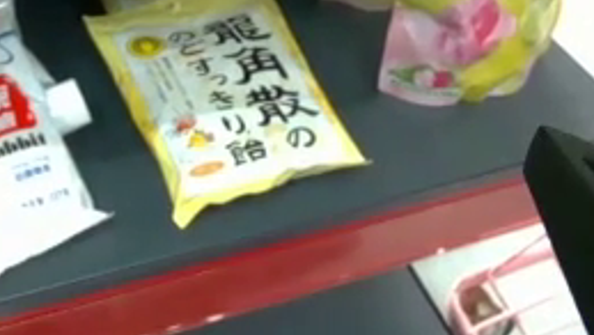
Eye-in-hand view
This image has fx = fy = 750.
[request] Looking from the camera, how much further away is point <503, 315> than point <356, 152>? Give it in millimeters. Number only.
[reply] 404
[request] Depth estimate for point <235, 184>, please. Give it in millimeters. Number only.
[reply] 456
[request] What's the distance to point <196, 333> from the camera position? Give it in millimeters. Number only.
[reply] 833
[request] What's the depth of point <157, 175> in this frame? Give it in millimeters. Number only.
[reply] 470
